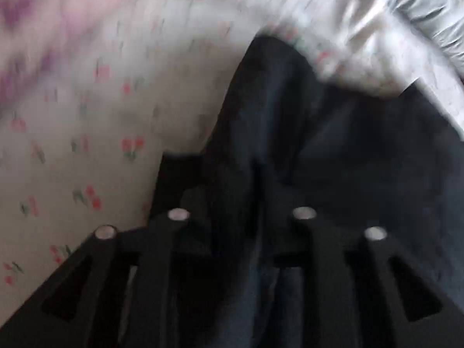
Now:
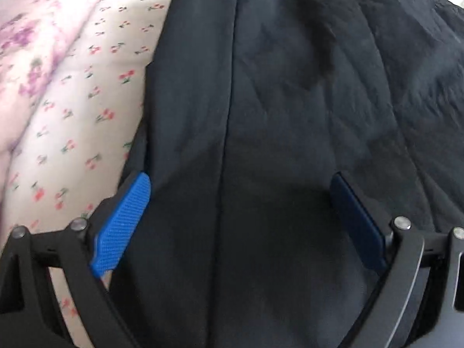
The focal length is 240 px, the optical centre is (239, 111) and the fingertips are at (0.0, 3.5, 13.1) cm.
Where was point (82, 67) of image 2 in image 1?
[77, 88]
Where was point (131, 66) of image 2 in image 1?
[143, 132]
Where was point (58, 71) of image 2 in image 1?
[45, 74]
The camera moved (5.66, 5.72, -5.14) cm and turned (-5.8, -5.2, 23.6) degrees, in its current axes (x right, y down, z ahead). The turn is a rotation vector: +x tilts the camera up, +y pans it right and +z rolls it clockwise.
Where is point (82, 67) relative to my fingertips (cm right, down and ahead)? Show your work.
Match in image 1: (77, 88)
Lens distortion: too large to triangulate
Depth by eye ≈ 19.7 cm
Right of the camera ≈ -15.5 cm
Down from the camera ≈ -4.4 cm
From the fingertips = (right, down, depth) - fingertips = (-15.5, -4.4, 19.7) - (0.0, 3.5, 13.1) = (-15.5, -7.9, 6.6) cm
Would the fingertips close on that exact spot? no
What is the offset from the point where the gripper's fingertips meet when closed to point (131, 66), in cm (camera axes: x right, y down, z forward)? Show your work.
Match in image 1: (143, 132)
Lens distortion: too large to triangulate
Depth by eye ≈ 19.6 cm
Right of the camera ≈ -9.6 cm
Down from the camera ≈ -4.0 cm
From the fingertips = (right, down, depth) - fingertips = (-9.6, -4.0, 19.6) - (0.0, 3.5, 13.1) = (-9.6, -7.5, 6.5) cm
Would the fingertips close on that exact spot? no
